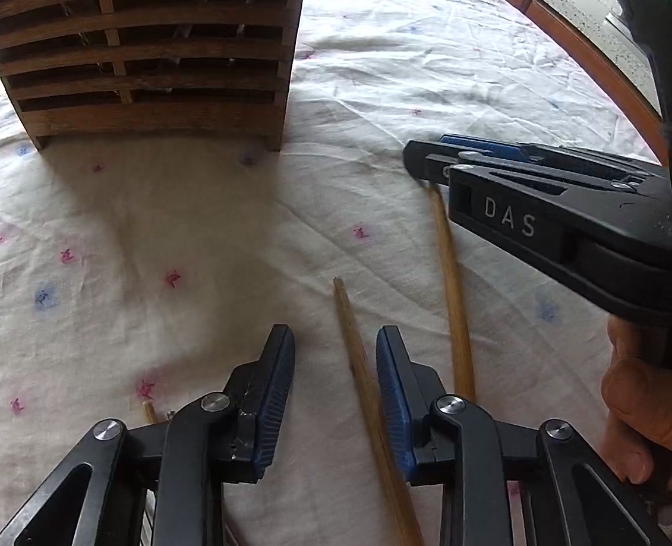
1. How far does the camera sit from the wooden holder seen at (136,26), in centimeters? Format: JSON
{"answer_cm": 10.1}
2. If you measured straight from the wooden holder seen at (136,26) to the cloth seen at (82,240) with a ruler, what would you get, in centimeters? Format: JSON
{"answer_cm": 9.0}
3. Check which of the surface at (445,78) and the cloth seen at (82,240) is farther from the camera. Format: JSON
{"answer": "surface at (445,78)"}
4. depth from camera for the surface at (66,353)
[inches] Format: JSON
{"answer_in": 4.2}
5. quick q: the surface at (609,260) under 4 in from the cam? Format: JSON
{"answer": true}
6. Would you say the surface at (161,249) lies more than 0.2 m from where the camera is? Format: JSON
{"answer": false}
